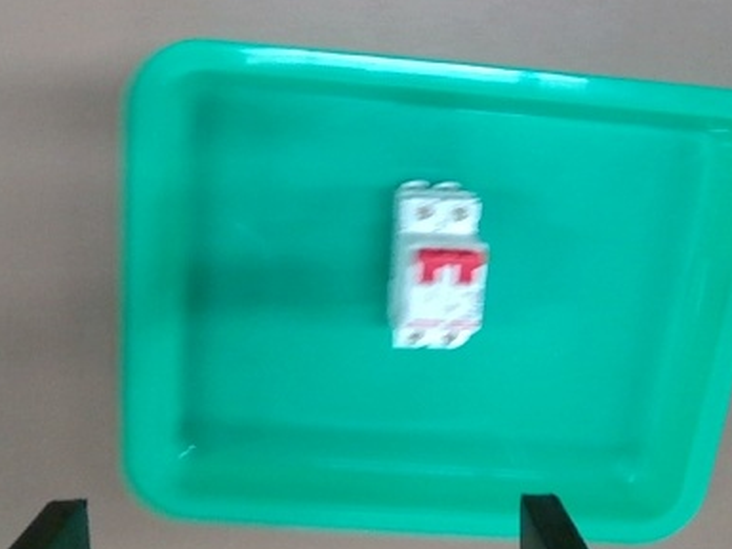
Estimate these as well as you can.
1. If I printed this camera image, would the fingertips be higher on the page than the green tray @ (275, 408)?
No.
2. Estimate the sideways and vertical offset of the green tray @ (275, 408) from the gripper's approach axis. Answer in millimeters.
It's 31 mm left and 66 mm down in the gripper's frame.
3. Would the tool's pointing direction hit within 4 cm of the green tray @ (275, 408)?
no
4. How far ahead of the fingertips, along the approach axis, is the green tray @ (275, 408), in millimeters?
I'd say 254 mm.
